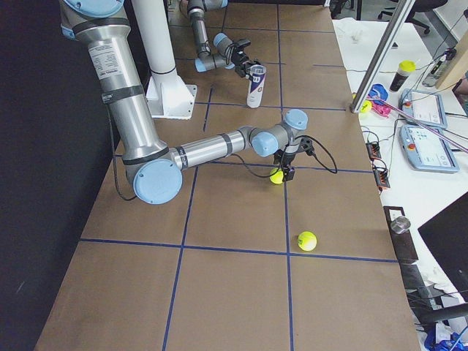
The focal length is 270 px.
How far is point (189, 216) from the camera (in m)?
1.094
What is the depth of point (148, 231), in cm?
105.9
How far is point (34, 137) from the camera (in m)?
0.860
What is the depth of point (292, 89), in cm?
155.8
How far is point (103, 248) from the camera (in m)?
1.018
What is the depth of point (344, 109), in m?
1.456
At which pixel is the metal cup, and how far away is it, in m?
(398, 225), 1.080 m
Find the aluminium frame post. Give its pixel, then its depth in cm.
(401, 13), 101.9 cm
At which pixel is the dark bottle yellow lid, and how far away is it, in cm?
(406, 66), 156.2 cm
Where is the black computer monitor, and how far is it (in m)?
(446, 235), 0.884 m
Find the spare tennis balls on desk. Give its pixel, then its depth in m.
(367, 106), 1.546 m
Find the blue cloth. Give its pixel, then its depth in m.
(378, 93), 1.678 m
